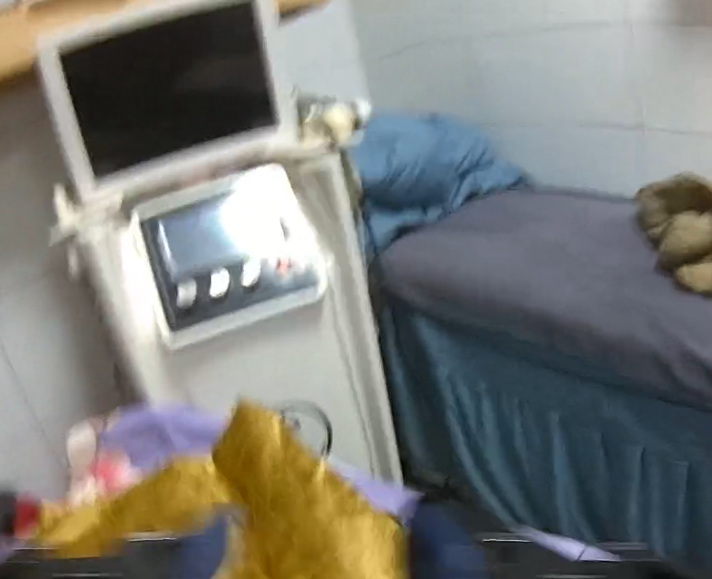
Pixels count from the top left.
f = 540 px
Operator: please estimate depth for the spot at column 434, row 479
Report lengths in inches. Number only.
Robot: 52.1
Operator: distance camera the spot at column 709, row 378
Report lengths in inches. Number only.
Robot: 26.9
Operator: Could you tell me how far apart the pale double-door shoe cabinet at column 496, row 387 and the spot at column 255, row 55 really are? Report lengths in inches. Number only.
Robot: not in this picture
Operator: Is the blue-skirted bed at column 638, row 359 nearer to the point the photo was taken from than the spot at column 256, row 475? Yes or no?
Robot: no
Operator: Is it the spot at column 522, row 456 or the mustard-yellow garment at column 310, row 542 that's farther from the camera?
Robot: spot at column 522, row 456
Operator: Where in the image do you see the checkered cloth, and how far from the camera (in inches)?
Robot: no checkered cloth visible
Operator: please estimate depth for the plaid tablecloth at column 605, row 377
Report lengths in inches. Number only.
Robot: not in this picture
